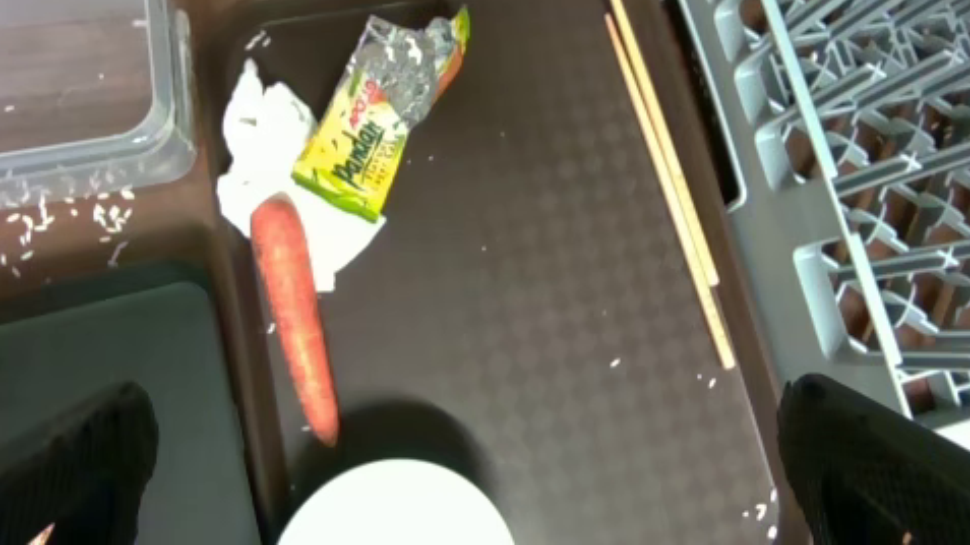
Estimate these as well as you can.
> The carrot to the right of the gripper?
Nope.
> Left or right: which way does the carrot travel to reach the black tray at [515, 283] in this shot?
Right.
